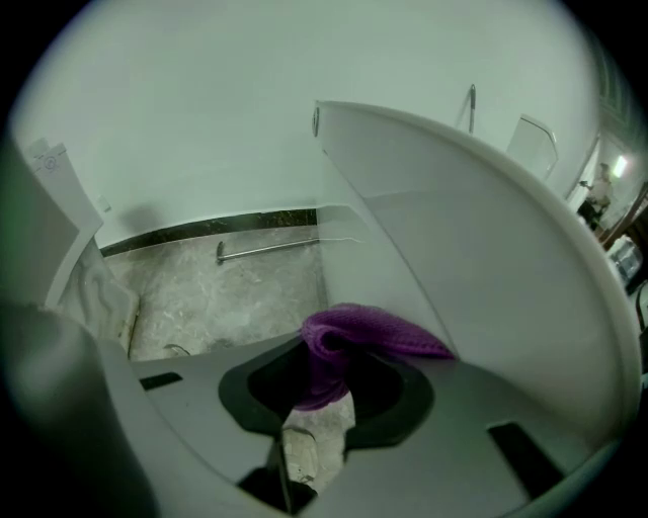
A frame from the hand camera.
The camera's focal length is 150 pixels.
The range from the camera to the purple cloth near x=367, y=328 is 88 mm.
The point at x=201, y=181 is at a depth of 493 mm.
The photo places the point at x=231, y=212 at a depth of 638 mm.
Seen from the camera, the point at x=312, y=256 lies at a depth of 653 mm.
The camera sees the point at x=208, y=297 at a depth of 494 mm.
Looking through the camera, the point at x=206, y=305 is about 476 mm away.
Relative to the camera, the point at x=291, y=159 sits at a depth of 522 mm.
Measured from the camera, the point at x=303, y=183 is 608 mm away.
